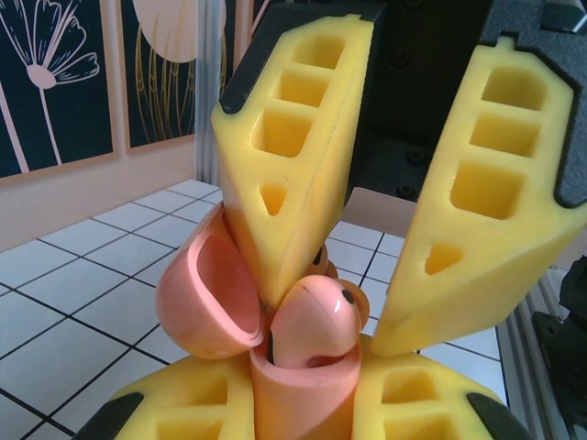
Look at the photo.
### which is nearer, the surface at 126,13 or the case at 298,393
The case at 298,393.

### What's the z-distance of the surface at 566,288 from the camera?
42.1 cm.

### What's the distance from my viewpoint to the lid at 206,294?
6.0 cm.

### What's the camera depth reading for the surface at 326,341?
6.1 cm.

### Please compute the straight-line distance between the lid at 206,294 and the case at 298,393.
2.3 cm.

